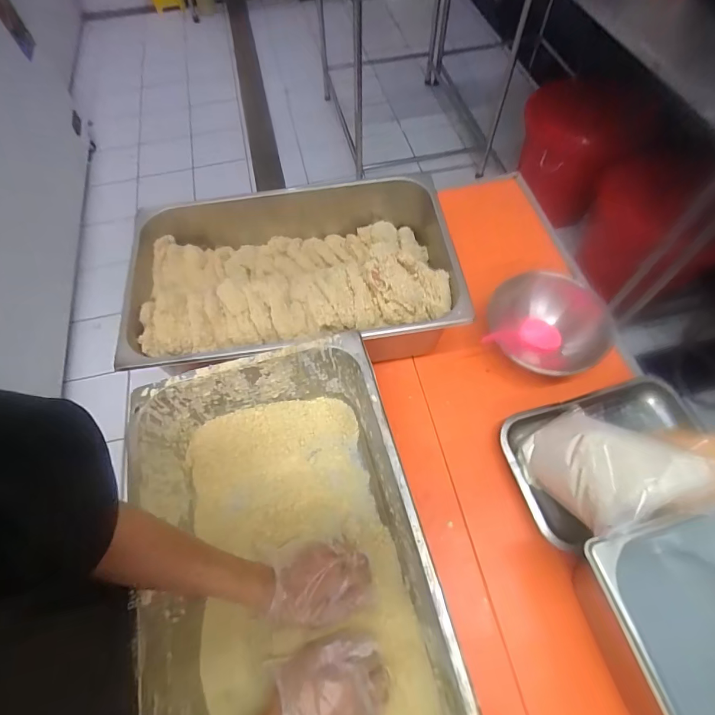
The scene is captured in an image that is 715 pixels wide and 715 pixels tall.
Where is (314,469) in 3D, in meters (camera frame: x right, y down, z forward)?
(-0.068, 0.176, 0.640)

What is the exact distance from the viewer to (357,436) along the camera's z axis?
0.660 meters

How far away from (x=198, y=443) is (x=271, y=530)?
17.8 centimetres

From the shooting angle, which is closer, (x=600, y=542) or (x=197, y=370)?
(x=600, y=542)

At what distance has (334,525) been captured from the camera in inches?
23.40

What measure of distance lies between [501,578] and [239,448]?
431 mm

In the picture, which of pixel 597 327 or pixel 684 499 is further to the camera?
pixel 597 327

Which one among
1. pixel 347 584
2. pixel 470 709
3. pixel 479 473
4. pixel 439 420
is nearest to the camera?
pixel 470 709

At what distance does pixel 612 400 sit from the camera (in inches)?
26.45

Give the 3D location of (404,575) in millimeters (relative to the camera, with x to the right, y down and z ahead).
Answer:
(63, 293, 547)

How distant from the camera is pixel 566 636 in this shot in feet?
1.714

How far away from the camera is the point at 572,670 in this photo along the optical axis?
0.506 m

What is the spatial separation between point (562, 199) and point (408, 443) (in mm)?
1693

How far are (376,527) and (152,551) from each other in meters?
0.302

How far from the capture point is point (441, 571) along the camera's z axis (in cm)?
59.5

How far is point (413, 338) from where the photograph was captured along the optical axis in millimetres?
680

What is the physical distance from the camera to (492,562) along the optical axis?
0.583 m

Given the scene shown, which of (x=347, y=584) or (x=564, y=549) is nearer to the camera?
(x=347, y=584)

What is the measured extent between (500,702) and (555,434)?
347mm

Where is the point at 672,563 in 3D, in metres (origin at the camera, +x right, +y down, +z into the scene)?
(0.397, 0.259, 0.512)

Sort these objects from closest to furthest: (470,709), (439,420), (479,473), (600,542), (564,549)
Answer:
(470,709)
(600,542)
(564,549)
(479,473)
(439,420)

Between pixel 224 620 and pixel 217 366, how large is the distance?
343 millimetres

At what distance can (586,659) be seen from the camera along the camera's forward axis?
507mm
